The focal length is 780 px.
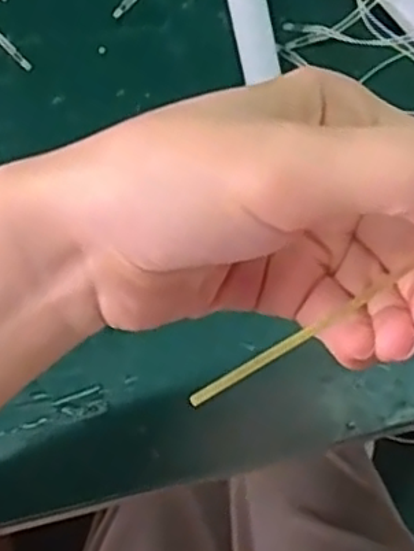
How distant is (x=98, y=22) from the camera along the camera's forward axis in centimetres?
40.5

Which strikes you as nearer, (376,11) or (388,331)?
(388,331)

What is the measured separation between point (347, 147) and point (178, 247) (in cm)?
4.3

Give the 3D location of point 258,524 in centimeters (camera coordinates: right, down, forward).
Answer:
(3.9, 19.0, 59.2)

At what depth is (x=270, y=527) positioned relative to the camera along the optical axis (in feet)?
1.891

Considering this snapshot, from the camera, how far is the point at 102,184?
17.4 centimetres

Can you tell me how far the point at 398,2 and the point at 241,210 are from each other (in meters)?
0.263

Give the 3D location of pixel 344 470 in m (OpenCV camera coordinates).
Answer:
(0.096, 0.136, 0.538)

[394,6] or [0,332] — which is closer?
[0,332]

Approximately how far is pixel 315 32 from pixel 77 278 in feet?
0.815

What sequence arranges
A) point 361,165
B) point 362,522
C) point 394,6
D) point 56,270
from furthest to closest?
point 362,522 → point 394,6 → point 56,270 → point 361,165

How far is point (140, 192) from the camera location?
0.169 m

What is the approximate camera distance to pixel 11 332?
0.661ft

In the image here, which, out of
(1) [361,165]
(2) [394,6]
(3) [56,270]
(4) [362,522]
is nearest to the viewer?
(1) [361,165]

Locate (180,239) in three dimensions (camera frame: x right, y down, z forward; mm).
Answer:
(-6, -8, 170)

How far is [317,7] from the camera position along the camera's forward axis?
40.3 centimetres

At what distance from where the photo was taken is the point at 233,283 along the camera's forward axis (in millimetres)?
211

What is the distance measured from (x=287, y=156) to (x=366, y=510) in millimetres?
432

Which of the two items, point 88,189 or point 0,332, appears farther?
point 0,332

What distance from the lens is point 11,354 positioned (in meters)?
0.206

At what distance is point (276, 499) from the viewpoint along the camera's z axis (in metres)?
0.568

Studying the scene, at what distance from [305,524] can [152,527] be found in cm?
16.2

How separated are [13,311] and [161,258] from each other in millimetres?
47
